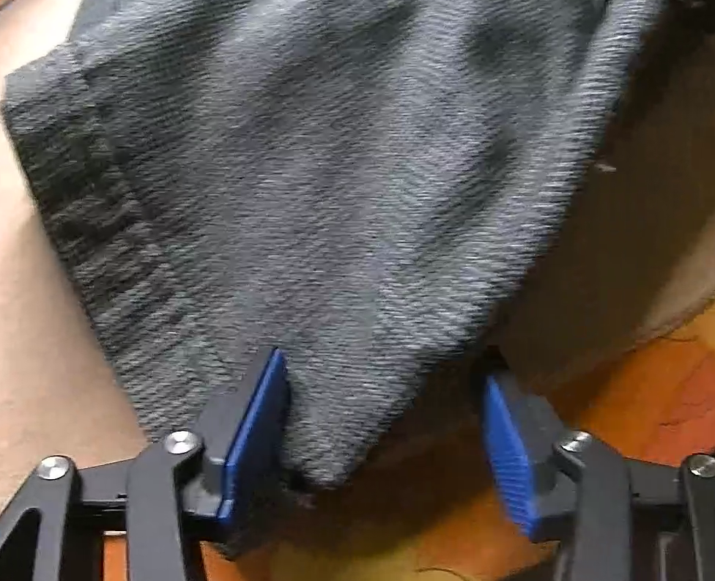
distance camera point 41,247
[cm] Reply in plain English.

The distance from the camera to point 41,247 is 16.4 cm.

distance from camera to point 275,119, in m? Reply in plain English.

In this image, the depth of point 275,119 is roughly 0.139 m.

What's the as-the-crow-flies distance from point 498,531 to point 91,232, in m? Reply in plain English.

Point 498,531 and point 91,232 are 0.153 m apart.

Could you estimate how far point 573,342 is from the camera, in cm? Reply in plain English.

Point 573,342 sits 12.3 cm from the camera.

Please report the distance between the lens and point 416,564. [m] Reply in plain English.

Measured from the camera, point 416,564 is 0.111 m away.

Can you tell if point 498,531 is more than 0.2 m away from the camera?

no

